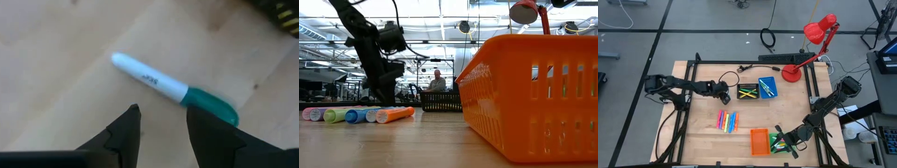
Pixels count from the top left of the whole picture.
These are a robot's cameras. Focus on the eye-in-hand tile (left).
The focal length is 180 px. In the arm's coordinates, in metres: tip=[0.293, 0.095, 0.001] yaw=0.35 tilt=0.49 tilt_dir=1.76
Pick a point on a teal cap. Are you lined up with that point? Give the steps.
Teal cap: at (209, 103)
Spot straight below the gripper: (158, 110)
Gap right in the picture ~ 0.031 m
Gap up in the picture ~ 0.004 m
Picture right, in the arm's axes = (cos(yaw), sin(yaw)) = (cos(0.35), sin(0.35)) = (0.939, 0.343)
Picture up, in the arm's axes = (-sin(yaw), cos(yaw)) = (-0.343, 0.939)
Move = gap right * picture right + gap up * picture up = 0.031 * (0.939, 0.343) + 0.004 * (-0.343, 0.939) = (0.028, 0.014) m
Goal = tip + move = (0.293, 0.095) + (0.028, 0.014) = (0.321, 0.109) m
Distance to move = sqrt(0.028**2 + 0.014**2) = 0.031 m
Lined up (within 0.02 m)? 0.031 >= 0.02, so no
